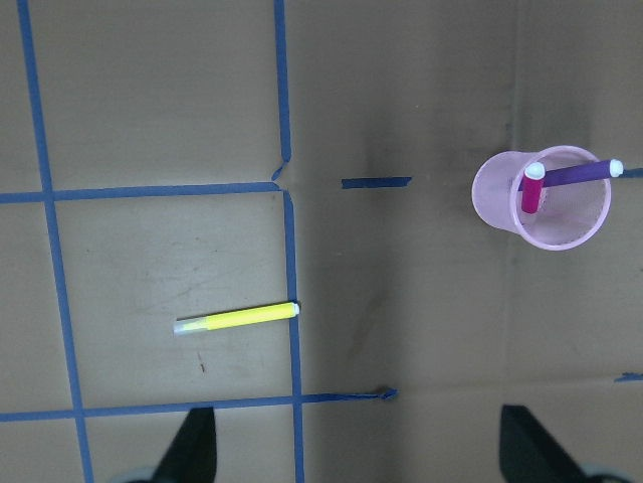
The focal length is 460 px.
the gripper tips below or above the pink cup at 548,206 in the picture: below
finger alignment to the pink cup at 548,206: 8.8 inches to the right, then 2.4 inches up
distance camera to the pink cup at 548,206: 19.2 inches
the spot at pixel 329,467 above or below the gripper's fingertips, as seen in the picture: below
